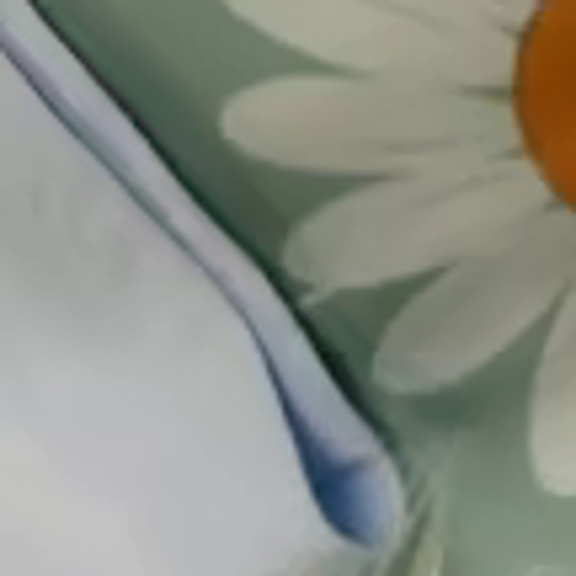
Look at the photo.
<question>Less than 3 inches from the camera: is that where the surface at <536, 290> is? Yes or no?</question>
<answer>No.</answer>
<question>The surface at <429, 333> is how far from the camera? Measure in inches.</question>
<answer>Approximately 7.4 inches.</answer>
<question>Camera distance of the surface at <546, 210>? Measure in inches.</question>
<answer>It's about 6.6 inches away.</answer>
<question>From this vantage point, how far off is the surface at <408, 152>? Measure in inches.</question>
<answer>The surface at <408, 152> sits about 6.8 inches away.</answer>
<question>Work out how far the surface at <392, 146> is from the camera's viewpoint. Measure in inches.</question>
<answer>The surface at <392, 146> sits about 6.9 inches away.</answer>
